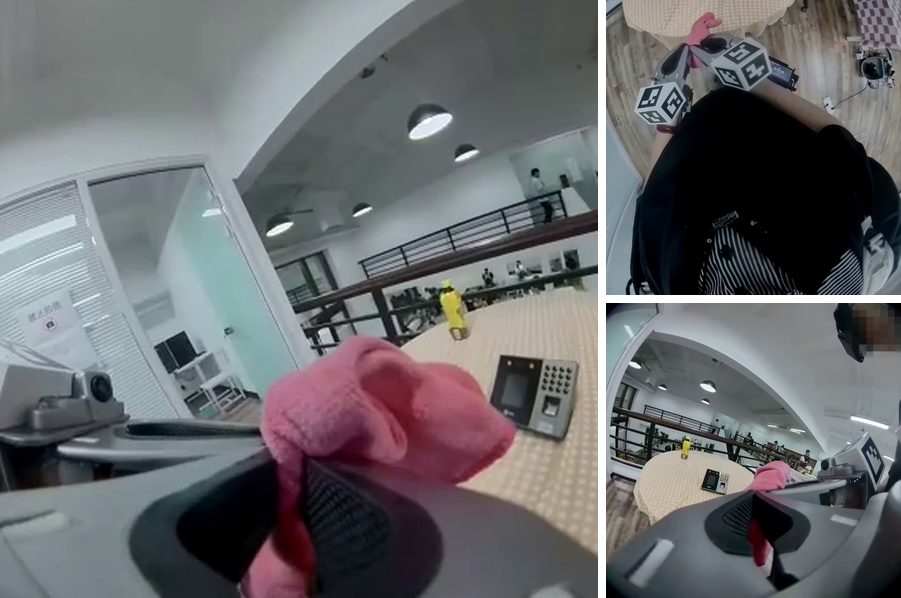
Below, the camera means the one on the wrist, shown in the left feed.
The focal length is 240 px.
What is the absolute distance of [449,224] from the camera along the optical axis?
5834 millimetres

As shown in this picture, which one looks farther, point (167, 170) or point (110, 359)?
point (167, 170)

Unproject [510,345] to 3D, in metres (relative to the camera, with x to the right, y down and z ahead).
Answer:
(0.643, 0.121, 0.582)

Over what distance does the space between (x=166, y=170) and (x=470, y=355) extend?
221.4 cm

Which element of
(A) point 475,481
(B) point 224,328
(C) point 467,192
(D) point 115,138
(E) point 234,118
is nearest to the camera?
(A) point 475,481

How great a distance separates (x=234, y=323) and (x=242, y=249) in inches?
35.06

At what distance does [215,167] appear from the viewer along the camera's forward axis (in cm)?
191.1

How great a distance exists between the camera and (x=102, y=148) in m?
1.351

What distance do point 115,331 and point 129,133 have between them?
1.538 m

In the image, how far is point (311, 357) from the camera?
207.8 centimetres

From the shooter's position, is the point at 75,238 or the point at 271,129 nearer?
the point at 75,238

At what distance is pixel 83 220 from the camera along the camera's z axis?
121.9cm

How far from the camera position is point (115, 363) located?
1.178 metres

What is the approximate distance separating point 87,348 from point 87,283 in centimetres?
39.3

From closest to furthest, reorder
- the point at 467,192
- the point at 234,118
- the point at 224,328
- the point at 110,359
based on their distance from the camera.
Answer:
the point at 110,359 < the point at 234,118 < the point at 224,328 < the point at 467,192

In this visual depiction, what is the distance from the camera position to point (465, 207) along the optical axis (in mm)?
5431

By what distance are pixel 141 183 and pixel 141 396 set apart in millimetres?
1537

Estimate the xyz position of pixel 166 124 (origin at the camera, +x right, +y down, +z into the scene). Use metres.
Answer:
(-1.101, -1.517, 1.700)

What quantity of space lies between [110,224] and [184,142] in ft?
3.135

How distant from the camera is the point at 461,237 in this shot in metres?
5.742

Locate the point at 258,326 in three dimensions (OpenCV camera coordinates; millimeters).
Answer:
(-374, 253, 2183)

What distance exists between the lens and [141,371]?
1.260m

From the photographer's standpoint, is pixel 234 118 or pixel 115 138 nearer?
pixel 115 138
